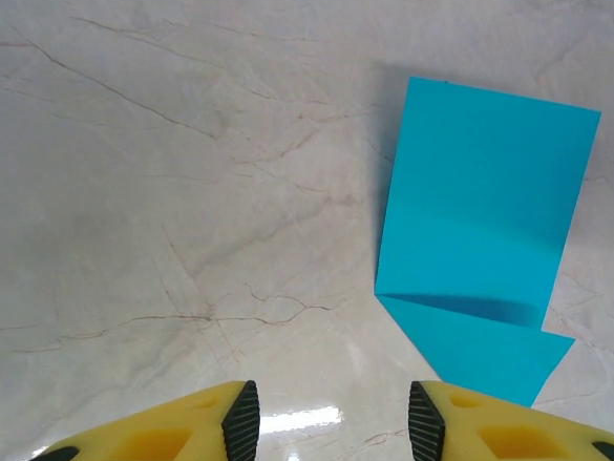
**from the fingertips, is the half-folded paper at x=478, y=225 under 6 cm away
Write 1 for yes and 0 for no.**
0

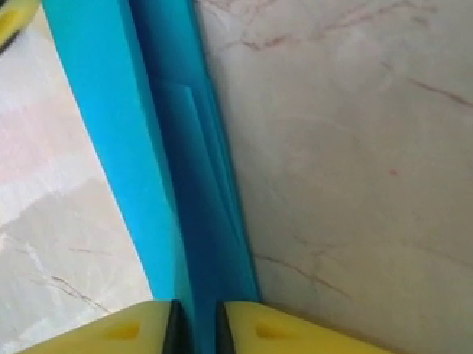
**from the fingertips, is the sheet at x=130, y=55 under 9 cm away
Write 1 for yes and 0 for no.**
1

